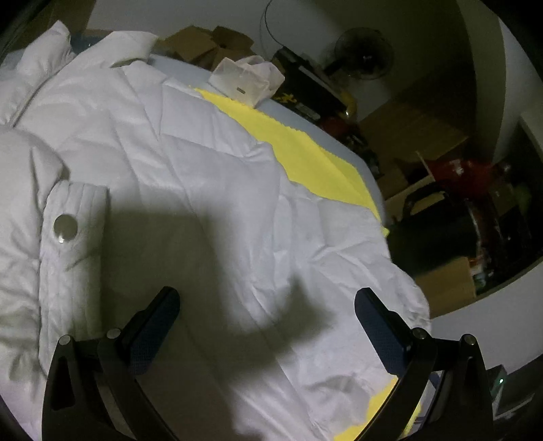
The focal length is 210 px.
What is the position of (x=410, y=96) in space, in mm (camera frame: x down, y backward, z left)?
(-1168, -1290, -1300)

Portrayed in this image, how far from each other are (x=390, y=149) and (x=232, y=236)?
1.854 metres

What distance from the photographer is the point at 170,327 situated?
90mm

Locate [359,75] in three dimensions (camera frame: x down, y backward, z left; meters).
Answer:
(-1.044, -1.070, -0.637)

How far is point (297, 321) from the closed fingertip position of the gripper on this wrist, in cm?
4.7

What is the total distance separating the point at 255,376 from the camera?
0.345 ft

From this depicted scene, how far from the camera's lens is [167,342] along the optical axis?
88 millimetres

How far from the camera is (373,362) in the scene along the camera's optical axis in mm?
161

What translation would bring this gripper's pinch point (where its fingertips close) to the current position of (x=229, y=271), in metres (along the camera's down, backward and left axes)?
(-0.005, -0.002, 0.024)

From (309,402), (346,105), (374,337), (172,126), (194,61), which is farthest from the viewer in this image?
(346,105)

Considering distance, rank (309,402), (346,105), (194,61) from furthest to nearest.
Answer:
(346,105) → (194,61) → (309,402)

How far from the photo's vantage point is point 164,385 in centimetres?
7.4

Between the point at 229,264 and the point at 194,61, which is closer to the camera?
the point at 229,264

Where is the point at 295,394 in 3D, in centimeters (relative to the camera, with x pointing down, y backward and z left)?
(11.8, -11.0, -1.9)

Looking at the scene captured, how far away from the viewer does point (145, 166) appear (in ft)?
0.410

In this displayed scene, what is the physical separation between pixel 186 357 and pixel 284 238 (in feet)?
0.394

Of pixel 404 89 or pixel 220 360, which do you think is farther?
pixel 404 89

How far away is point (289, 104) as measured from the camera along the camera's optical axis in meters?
1.132

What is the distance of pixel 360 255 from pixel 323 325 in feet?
0.349

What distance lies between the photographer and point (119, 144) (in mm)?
116

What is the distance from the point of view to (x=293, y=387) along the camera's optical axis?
0.113 meters

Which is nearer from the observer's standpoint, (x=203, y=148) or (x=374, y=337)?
(x=374, y=337)

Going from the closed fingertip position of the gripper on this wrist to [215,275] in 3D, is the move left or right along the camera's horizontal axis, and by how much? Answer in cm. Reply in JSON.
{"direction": "left", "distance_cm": 3.2}

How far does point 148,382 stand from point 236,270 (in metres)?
0.091

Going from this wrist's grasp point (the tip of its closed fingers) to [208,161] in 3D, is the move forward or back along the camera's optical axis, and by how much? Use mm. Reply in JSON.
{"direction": "forward", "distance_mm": 32}

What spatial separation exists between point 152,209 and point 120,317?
0.224 feet

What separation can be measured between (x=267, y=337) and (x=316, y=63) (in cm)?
158.3
